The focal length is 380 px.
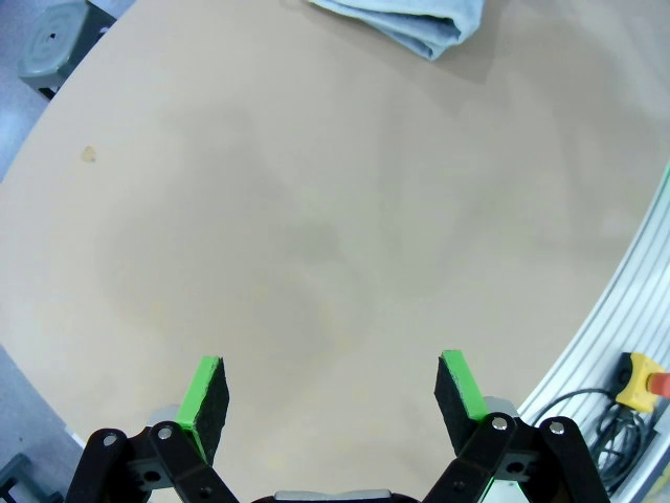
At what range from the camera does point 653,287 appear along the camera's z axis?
1.538 ft

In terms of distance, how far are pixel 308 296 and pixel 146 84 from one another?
26.3cm

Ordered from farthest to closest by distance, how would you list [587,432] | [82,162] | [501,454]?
[587,432]
[82,162]
[501,454]

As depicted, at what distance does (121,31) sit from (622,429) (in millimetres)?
884

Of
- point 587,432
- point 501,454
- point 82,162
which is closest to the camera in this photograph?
point 501,454

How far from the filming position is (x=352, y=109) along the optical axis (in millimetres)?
321

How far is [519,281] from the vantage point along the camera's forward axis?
32.6 cm

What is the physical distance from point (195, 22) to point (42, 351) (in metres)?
0.385

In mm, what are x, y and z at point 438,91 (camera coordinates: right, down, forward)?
(98, -155, 322)

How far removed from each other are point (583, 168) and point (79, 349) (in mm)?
552

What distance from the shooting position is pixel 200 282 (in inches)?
12.68

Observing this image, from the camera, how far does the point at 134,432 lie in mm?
322

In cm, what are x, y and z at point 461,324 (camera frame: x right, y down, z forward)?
(11.5, 6.0, 32.6)

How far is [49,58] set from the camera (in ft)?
2.489

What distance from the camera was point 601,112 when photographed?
0.325 m

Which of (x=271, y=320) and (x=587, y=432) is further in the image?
(x=587, y=432)

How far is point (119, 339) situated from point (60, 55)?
0.962 meters

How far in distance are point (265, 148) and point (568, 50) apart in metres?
0.353

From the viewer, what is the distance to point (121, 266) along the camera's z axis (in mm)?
321

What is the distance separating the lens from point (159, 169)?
0.320m

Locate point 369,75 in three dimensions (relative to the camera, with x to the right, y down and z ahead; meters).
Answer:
(0.033, -0.167, 0.321)

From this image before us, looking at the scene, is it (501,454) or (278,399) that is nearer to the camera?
(501,454)

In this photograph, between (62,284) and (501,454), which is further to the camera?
(62,284)
